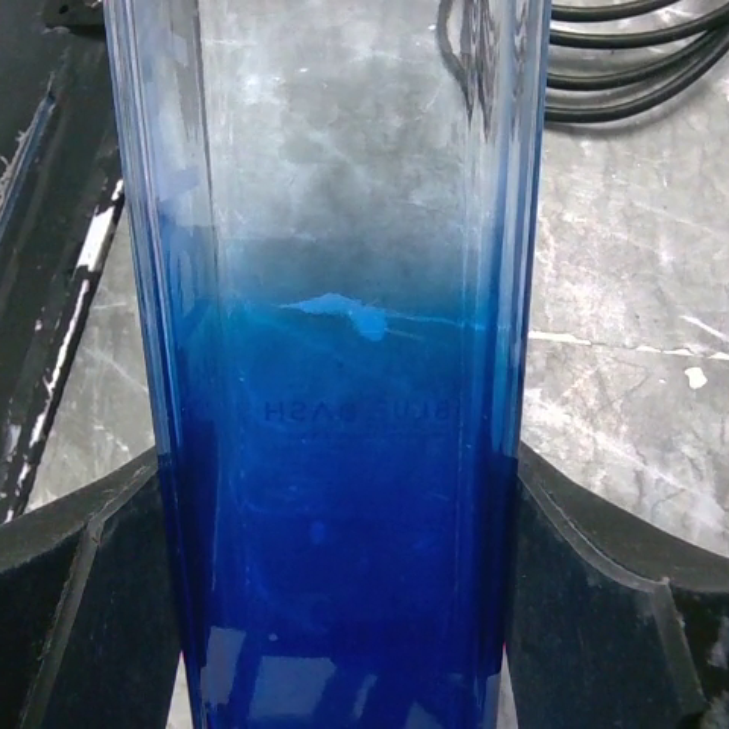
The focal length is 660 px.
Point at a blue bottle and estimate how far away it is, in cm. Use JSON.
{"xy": [330, 120], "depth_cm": 9.5}
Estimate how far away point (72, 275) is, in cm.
30.9
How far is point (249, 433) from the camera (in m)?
0.11
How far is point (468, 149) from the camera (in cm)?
9.5
